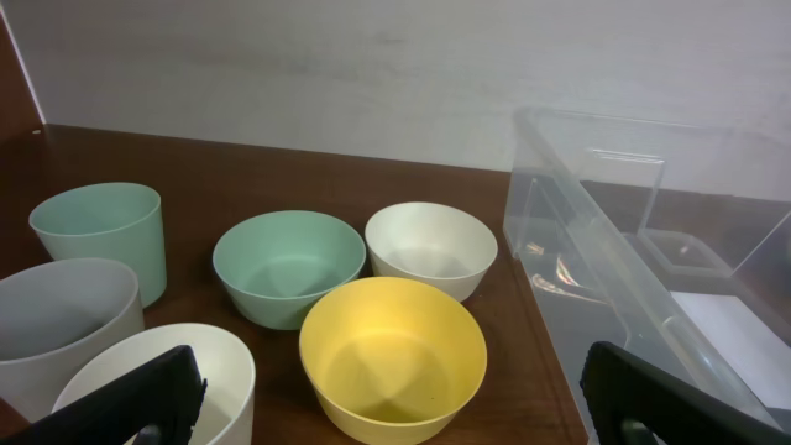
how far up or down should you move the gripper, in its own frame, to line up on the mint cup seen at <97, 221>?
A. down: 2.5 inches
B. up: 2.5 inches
A. down: 2.5 inches
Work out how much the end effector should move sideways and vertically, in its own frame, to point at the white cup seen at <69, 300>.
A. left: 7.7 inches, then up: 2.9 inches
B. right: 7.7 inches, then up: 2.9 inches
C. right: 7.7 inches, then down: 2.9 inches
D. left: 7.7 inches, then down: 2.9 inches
D. left: 7.7 inches, then down: 2.9 inches
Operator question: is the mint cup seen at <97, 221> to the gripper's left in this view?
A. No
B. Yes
B. Yes
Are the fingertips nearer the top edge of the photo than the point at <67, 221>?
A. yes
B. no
B. no
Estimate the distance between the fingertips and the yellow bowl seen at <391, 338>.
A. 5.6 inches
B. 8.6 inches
B. 8.6 inches
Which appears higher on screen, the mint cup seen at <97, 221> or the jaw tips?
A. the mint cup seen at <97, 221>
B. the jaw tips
A. the mint cup seen at <97, 221>
